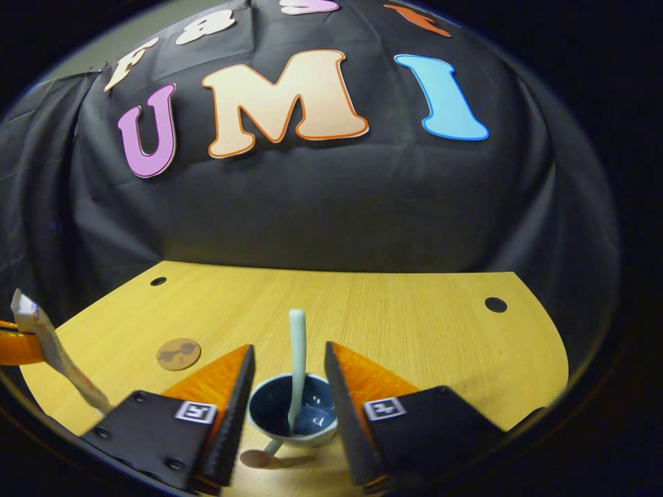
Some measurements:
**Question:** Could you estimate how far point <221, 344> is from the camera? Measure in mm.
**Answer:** ~294 mm

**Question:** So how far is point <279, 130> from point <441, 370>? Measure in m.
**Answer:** ~0.605 m

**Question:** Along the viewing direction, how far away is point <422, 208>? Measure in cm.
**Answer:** ~48.3 cm

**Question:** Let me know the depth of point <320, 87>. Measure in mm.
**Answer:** ~380 mm

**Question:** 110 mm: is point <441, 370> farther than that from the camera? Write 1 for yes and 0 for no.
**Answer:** 1

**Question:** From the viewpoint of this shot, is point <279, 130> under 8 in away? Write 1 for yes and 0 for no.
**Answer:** 0

